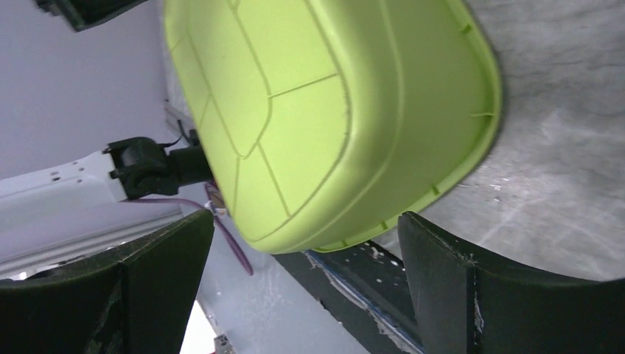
**what is distance of point (127, 147) to the camera
I need it in m. Just the number.**
0.457

**Tell me the distance from the viewpoint to point (217, 331). I need it in m. Just the number.**
0.820

**Figure out whether point (61, 316) or point (586, 51) is nearer the camera.**
point (61, 316)

**Find the distance between point (234, 310) and the camera. I need it in m. Just the number.**
0.657

**which is deeper point (385, 103) or point (256, 118)**
point (256, 118)

